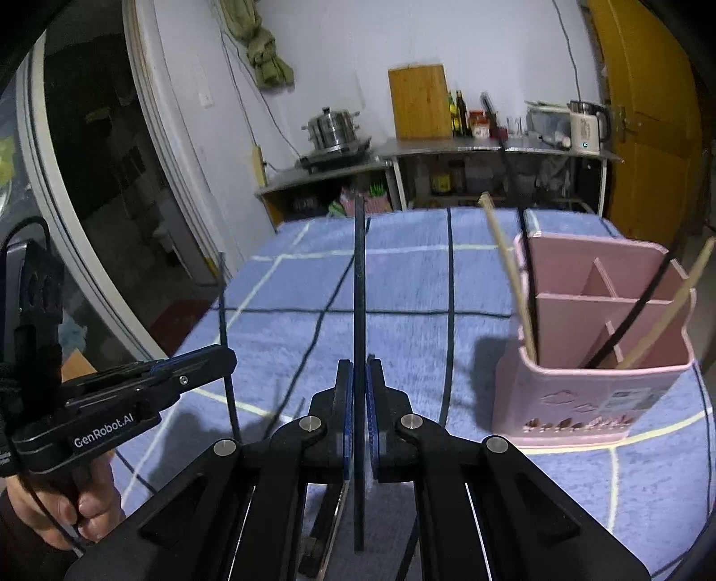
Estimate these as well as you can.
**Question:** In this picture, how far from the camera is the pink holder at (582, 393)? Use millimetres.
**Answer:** 115

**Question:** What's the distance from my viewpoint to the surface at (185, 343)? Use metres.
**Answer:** 0.389

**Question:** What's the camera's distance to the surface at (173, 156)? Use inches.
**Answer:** 35.7

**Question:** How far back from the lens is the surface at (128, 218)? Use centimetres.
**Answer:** 232.9

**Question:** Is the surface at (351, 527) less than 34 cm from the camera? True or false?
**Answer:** true

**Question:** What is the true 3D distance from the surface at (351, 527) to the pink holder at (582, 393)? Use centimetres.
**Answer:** 18.8

